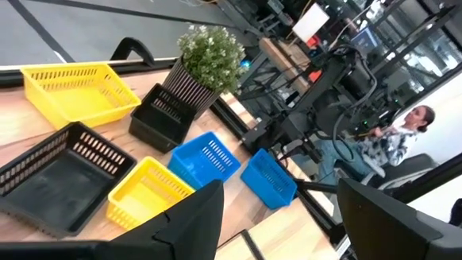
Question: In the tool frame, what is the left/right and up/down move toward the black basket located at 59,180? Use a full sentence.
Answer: The in-plane displacement from the gripper axis to the black basket located at 59,180 amounts to 30.4 centimetres left and 12.1 centimetres down.

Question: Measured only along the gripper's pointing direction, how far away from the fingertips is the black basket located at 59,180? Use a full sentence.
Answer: The approach depth from the fingertips to the black basket located at 59,180 is about 24.0 centimetres.

